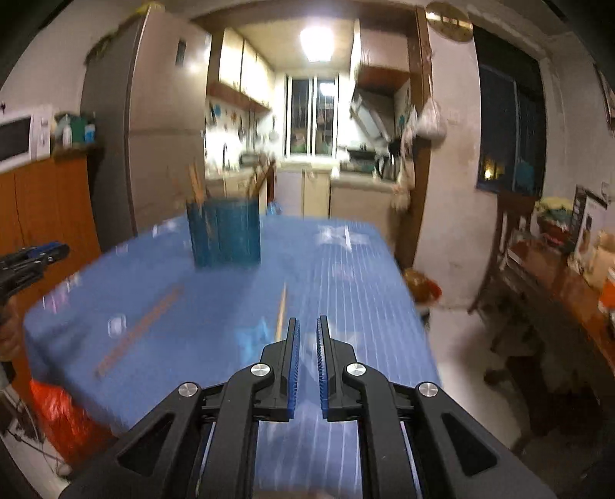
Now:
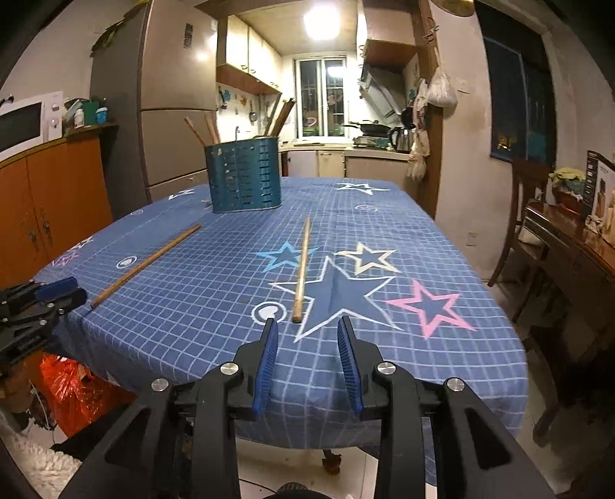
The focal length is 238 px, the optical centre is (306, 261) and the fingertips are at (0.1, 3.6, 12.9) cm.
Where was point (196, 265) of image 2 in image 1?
[181, 344]
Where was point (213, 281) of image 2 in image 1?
[197, 368]
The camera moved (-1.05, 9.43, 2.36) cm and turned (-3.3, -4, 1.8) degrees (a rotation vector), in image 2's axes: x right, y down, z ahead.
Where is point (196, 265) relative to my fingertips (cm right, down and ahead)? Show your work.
In image 1: (181, 344)
Lens distortion: too large to triangulate
Depth: about 26.0 cm
Right of the camera: about -13.0 cm
Down from the camera: about 0.4 cm
Offset = (right, down, depth) - fingertips = (-13.0, 0.4, 26.0) - (0.1, 3.6, 12.9) = (-13.1, -3.2, 13.1) cm
Would the fingertips close on that exact spot? no
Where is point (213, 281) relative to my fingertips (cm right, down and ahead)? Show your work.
In image 1: (197, 368)
Lens distortion: too large to triangulate
Depth: about 22.8 cm
Right of the camera: about -9.5 cm
Down from the camera: about 2.0 cm
Offset = (right, down, depth) - fingertips = (-9.5, 2.0, 22.8) - (0.1, 3.6, 12.9) = (-9.6, -1.6, 9.9) cm
Would the fingertips close on that exact spot? no
